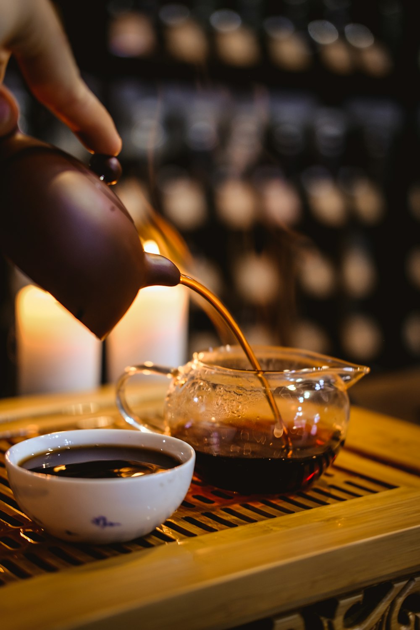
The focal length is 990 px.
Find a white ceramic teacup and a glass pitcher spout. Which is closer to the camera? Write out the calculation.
White ceramic teacup: pixel (99, 495), depth ≈ 40.4 cm
Glass pitcher spout: pixel (325, 365), depth ≈ 52.3 cm
Comparison: 40.4 < 52.3
Closer to the camera: white ceramic teacup
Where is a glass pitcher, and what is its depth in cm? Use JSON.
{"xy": [250, 418], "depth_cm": 47.9}
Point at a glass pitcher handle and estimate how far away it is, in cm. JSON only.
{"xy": [123, 398], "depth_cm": 52.6}
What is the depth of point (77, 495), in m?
0.403
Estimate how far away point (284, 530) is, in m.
0.435
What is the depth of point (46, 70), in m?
0.466
